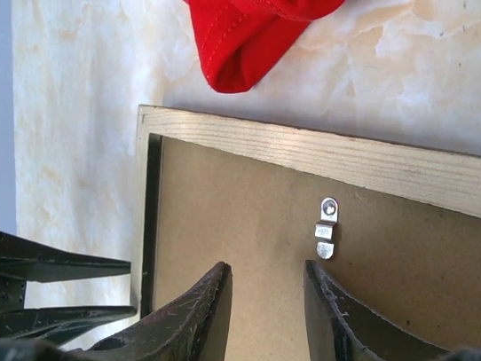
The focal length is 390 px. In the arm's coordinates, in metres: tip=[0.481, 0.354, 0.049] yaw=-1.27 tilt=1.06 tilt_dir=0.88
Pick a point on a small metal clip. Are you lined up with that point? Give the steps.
Small metal clip: at (328, 207)
Going straight down, the gripper lands at: (294, 263)
Offset right in the image ≈ 0.018 m
Offset up in the image ≈ 0.024 m
Image right, in the arm's axes = (cos(yaw), sin(yaw)) = (cos(-1.27), sin(-1.27)) = (0.296, -0.955)
Image up, in the arm's axes = (-sin(yaw), cos(yaw)) = (0.955, 0.296)
Move = offset right · image right + offset up · image up = 0.018 · (0.296, -0.955) + 0.024 · (0.955, 0.296) = (0.028, -0.010) m
Goal = tip + move = (0.481, 0.354) + (0.028, -0.010) = (0.509, 0.344) m
Distance to move = √(0.028² + (-0.010)²) = 0.030 m
Lined up (within 0.02 m)? 0.030 ≥ 0.02, so no
